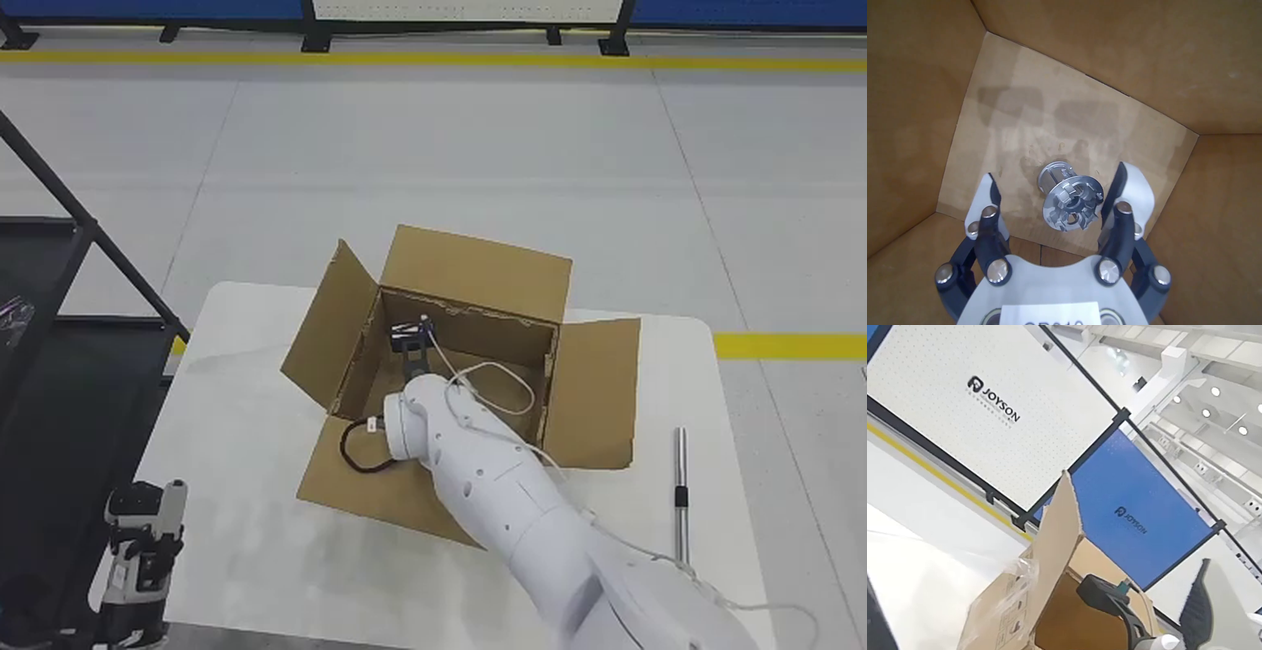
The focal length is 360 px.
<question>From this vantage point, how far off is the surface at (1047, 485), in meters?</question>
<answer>2.77 metres.</answer>
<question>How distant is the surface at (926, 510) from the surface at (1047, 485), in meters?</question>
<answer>1.05 metres.</answer>
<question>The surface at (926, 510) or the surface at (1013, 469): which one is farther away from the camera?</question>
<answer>The surface at (1013, 469).</answer>
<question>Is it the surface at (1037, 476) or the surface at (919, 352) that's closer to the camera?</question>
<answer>The surface at (919, 352).</answer>
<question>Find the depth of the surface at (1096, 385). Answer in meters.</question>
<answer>2.55 metres.</answer>
